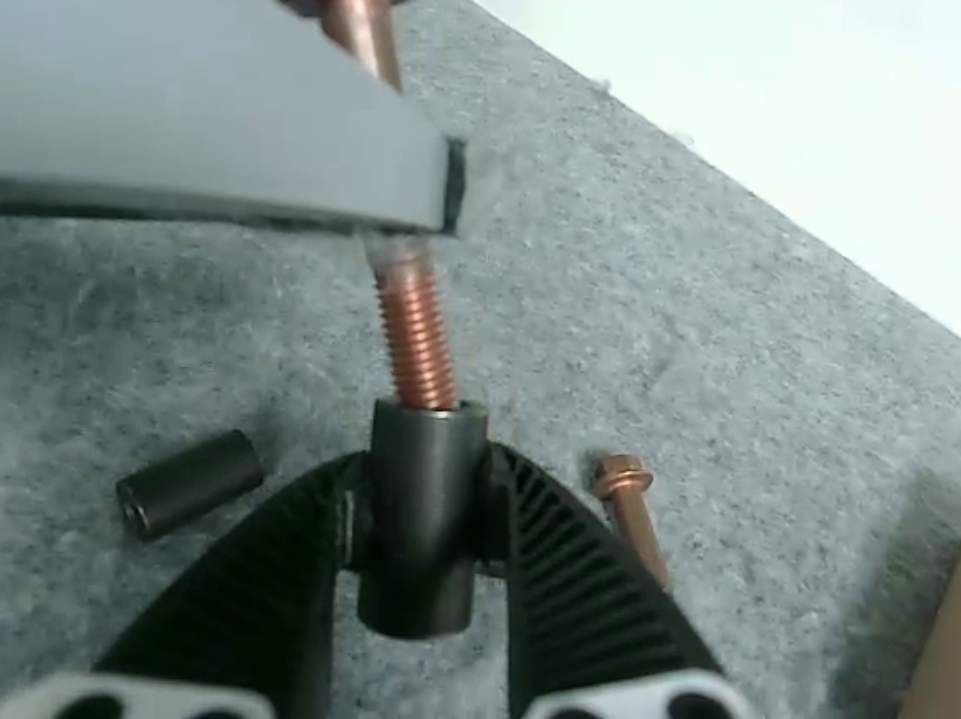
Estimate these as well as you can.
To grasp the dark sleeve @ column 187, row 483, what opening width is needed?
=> The span of the dark sleeve @ column 187, row 483 from edge to edge is 0.017 m.
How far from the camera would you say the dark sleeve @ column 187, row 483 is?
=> The distance between the lens and the dark sleeve @ column 187, row 483 is 0.194 m.
